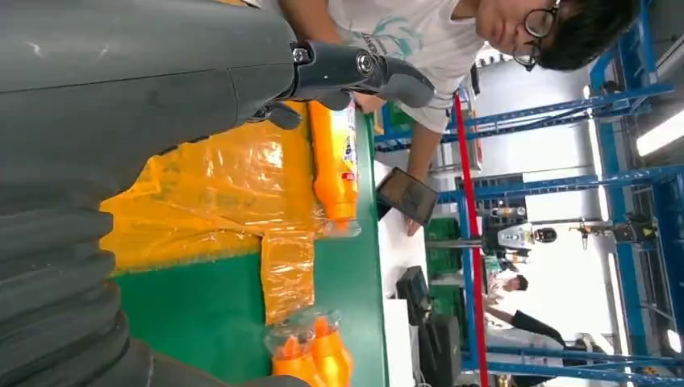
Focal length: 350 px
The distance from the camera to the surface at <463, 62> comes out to 851 millimeters.
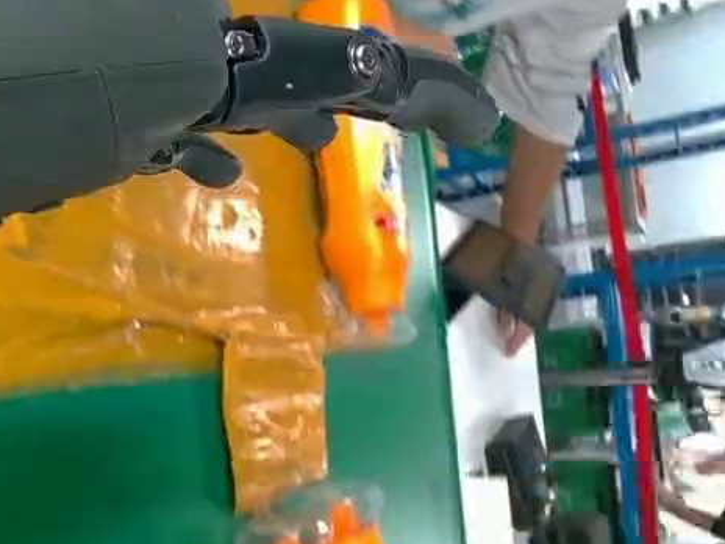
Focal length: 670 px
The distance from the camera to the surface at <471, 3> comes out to 829 millimeters.
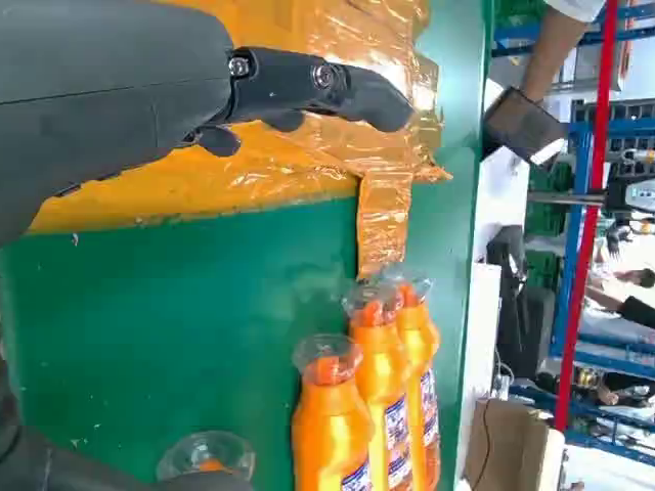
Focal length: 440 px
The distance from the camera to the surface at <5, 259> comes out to 189 millimeters.
